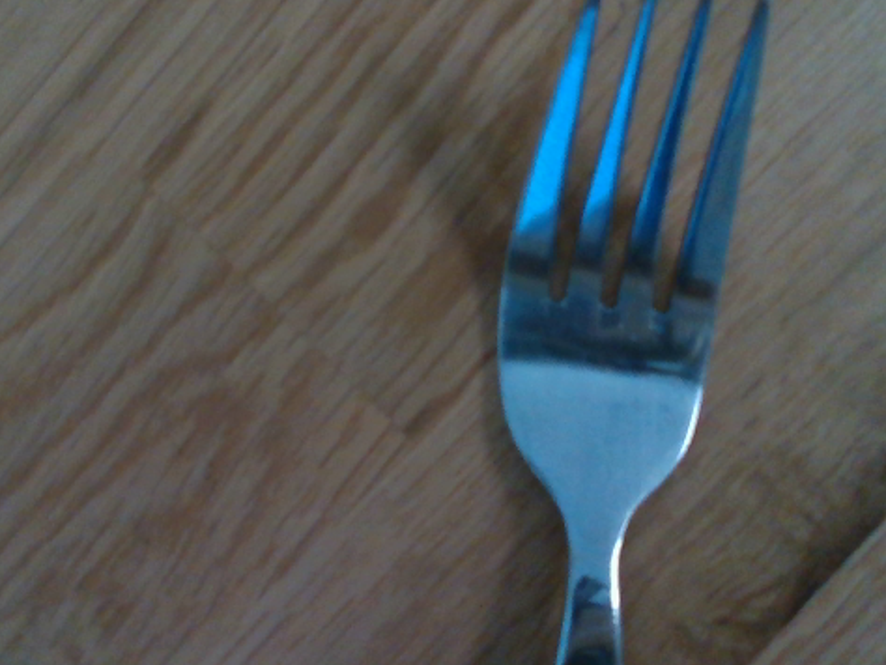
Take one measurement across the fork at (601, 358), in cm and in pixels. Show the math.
Actual size ≈ 2.7 cm
Edge pixels: (499, 340), (703, 377)
Size in pixels = √((703 - 499)² + (377 - 340)²) = 207 px
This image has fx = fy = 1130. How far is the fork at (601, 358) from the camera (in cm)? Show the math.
Distance from the camera = focal length · actual size / size in pixels = 1130 · 2.7 / 207 = 14.7 cm
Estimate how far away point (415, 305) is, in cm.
14.9
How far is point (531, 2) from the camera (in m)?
0.153
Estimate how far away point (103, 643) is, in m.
0.145
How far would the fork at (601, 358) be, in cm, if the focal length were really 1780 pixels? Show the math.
Distance from the camera = focal length · actual size / size in pixels = 1780 · 2.7 / 207 = 23.2 cm
